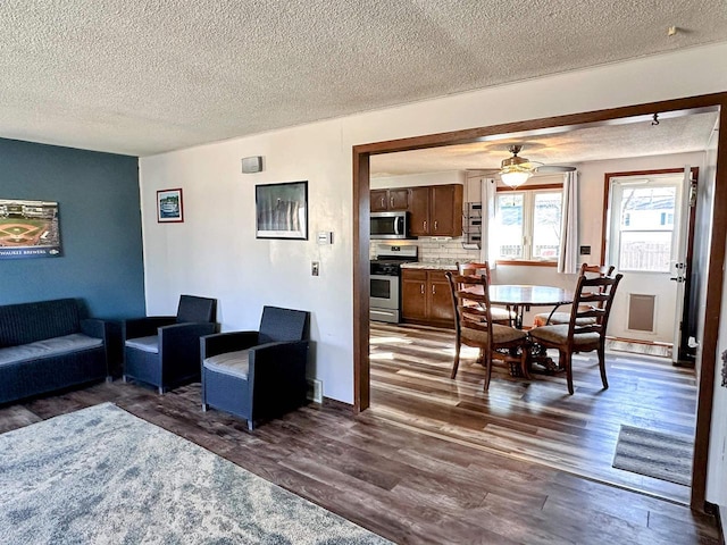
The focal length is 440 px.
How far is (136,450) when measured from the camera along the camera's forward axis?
295 centimetres

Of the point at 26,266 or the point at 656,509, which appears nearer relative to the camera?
the point at 656,509

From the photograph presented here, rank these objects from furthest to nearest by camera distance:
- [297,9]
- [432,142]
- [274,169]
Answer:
[274,169]
[432,142]
[297,9]

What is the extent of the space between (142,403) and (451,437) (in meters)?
2.58

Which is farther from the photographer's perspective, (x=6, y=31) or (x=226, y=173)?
(x=226, y=173)

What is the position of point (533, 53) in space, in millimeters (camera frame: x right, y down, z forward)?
(837, -1077, 2162)

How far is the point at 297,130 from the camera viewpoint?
3.63m

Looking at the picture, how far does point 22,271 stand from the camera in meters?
4.12

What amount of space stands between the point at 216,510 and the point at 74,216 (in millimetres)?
3542

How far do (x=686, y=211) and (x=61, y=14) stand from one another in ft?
17.5

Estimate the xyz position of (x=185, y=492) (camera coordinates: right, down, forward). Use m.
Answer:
(-1.00, 1.24, 2.48)

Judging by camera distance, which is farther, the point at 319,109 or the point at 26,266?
the point at 26,266

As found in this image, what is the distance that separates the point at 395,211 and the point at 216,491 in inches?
202

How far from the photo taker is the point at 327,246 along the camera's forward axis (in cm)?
355

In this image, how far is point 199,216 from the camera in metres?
4.48

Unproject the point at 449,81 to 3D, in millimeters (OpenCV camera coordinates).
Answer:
(499, -1114, 2555)

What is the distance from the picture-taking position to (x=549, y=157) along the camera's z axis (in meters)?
5.22

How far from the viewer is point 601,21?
1.82m

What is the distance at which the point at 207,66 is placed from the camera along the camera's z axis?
2283 mm

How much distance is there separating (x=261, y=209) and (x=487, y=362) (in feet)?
8.06

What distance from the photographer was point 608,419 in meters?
3.28

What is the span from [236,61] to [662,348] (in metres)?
5.55

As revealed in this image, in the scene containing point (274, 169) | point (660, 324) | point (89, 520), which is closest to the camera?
point (89, 520)
